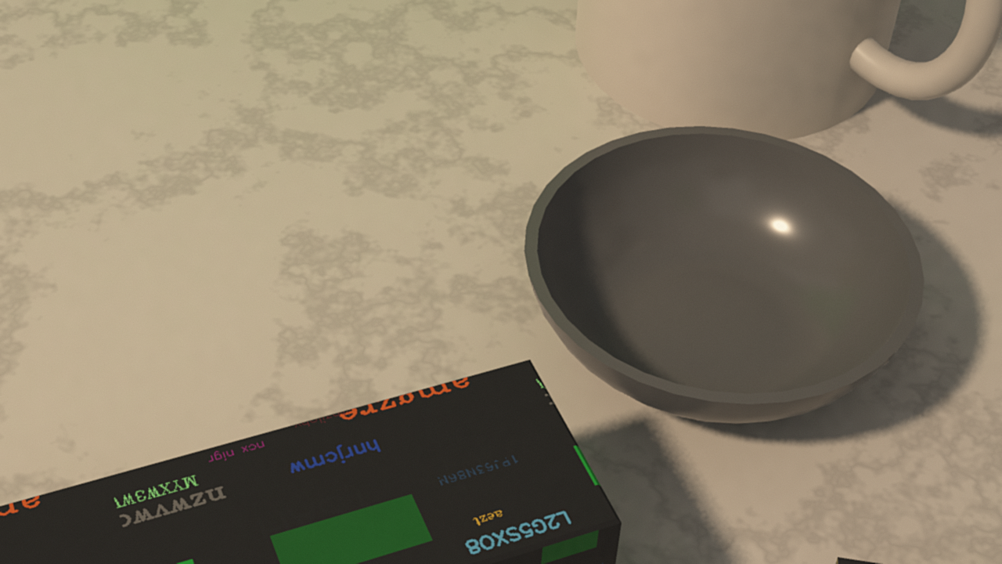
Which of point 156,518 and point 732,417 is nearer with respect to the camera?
point 156,518

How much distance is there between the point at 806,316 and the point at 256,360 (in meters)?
0.134

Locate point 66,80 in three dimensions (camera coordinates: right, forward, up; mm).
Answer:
(-123, 462, 57)

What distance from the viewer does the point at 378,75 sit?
46.9cm

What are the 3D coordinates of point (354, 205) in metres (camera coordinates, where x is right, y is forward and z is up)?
(-0.039, 0.430, 0.020)

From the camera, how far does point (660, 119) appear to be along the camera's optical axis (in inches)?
17.99

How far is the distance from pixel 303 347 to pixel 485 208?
6.7 centimetres

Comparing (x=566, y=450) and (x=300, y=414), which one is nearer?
(x=566, y=450)

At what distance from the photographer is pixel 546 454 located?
0.322m

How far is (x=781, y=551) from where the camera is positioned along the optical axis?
0.356m

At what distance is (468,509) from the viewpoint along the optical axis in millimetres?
312

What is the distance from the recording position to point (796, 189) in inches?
16.23

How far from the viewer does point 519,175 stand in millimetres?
441

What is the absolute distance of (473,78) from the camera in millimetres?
470

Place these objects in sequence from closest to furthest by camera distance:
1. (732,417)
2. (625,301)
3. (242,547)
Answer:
(242,547) → (732,417) → (625,301)

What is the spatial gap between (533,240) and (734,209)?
6.3cm

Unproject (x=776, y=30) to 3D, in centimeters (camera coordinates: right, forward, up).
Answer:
(7.2, 42.8, 6.6)

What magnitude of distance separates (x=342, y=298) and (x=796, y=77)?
0.450 ft

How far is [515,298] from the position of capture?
408 mm

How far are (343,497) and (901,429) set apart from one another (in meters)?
0.142

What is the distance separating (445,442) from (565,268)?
86 mm

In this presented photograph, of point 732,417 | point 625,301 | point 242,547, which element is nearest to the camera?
point 242,547
